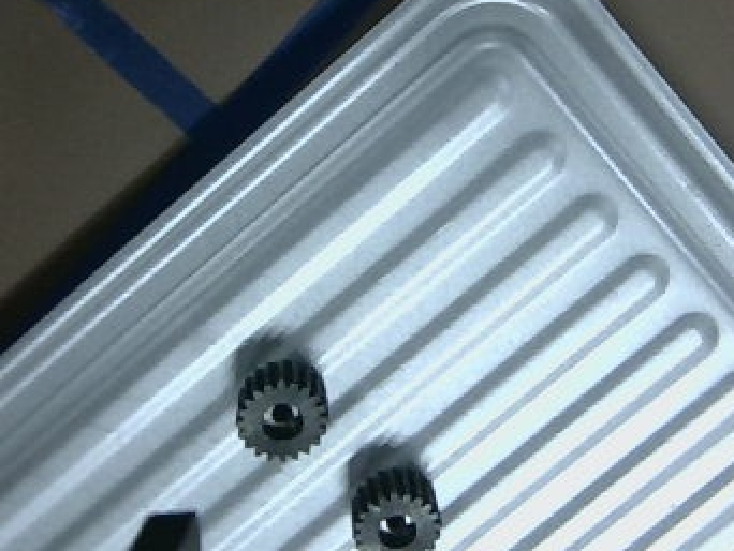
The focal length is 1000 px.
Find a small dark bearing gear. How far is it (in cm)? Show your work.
Location: (280, 408)
Edges: (282, 361), (282, 459)
Span in the image = 459 - 361 = 98 px
True span ~ 2.3 cm
Distance = focal length * true span / span in the image = 1000 * 2.3 / 98 = 23.5 cm
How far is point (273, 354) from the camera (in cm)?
24.2
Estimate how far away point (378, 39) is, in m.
0.221
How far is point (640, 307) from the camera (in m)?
0.245
